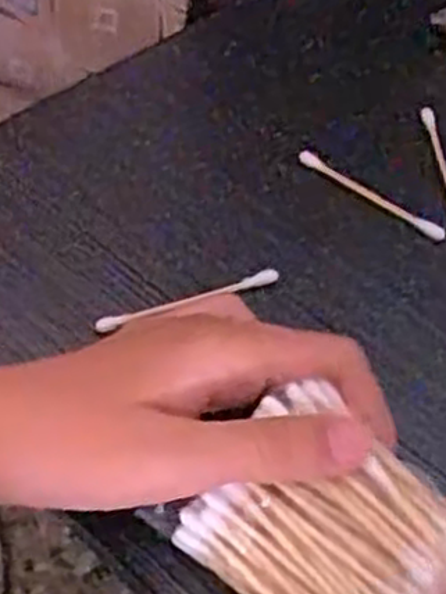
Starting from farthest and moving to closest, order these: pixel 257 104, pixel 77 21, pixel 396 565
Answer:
pixel 77 21 → pixel 257 104 → pixel 396 565

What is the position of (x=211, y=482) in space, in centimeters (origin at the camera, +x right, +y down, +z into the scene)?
(-0.3, 5.0, 26.2)

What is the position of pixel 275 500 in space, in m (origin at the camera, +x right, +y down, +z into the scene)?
(0.014, 0.056, 0.268)

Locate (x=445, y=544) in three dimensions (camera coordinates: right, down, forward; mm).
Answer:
(59, 66, 261)

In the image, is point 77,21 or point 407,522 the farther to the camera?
point 77,21

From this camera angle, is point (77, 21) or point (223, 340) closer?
point (223, 340)

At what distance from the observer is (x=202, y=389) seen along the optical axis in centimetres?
27.6

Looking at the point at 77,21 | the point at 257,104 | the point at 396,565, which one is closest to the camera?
the point at 396,565

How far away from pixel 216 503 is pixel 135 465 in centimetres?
2.8

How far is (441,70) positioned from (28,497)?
293 mm

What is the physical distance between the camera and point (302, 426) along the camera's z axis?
10.47 inches

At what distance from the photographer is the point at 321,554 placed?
26.6 cm

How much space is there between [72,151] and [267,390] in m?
0.179

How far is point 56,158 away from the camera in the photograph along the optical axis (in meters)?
0.418

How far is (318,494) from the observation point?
0.878ft

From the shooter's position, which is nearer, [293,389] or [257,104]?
[293,389]

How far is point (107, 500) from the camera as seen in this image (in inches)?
10.59

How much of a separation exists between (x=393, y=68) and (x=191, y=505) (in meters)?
0.260

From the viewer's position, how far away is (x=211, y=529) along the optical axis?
0.274 metres

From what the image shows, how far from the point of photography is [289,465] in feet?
0.861

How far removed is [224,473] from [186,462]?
0.011m

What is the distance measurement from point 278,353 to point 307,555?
0.188ft

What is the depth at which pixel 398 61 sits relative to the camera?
0.465 meters
